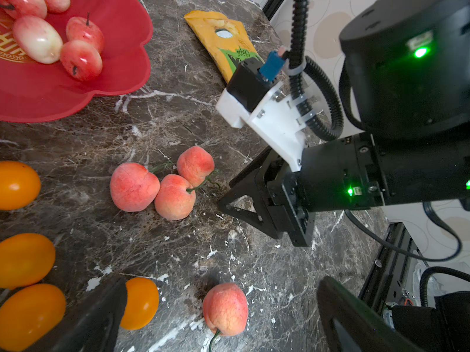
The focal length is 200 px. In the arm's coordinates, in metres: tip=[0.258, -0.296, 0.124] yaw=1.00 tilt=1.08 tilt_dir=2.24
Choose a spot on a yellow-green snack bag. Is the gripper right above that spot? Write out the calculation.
Yellow-green snack bag: pixel (223, 40)
Where the gripper would land: (156, 292)
Gap right in the image: about 0.055 m
Gap up in the image: about 0.388 m
Image right, in the arm's axes = (cos(yaw), sin(yaw)) = (cos(1.00), sin(1.00)) = (0.540, 0.841)
Image up, in the arm's axes = (-sin(yaw), cos(yaw)) = (-0.841, 0.540)
Move = gap right * image right + gap up * image up = 0.055 * (0.540, 0.841) + 0.388 * (-0.841, 0.540) = (-0.297, 0.256) m
New position = tip + move = (0.258, -0.296) + (-0.297, 0.256) = (-0.039, -0.040) m
Length of the move = sqrt((-0.297)^2 + 0.256^2) = 0.392 m
Lined up (within 0.02 m)? 0.392 >= 0.02, so no
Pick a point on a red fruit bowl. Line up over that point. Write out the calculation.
Red fruit bowl: pixel (33, 91)
Where the gripper would land: (156, 292)
Gap right in the image: about -0.143 m
Gap up in the image: about 0.156 m
Image right, in the arm's axes = (cos(yaw), sin(yaw)) = (cos(1.00), sin(1.00)) = (0.540, 0.841)
Image up, in the arm's axes = (-sin(yaw), cos(yaw)) = (-0.841, 0.540)
Move = gap right * image right + gap up * image up = -0.143 * (0.540, 0.841) + 0.156 * (-0.841, 0.540) = (-0.208, -0.036) m
New position = tip + move = (0.258, -0.296) + (-0.208, -0.036) = (0.050, -0.332) m
Length of the move = sqrt((-0.208)^2 + (-0.036)^2) = 0.211 m
Lined up to begin with (within 0.02 m)? 0.211 >= 0.02, so no
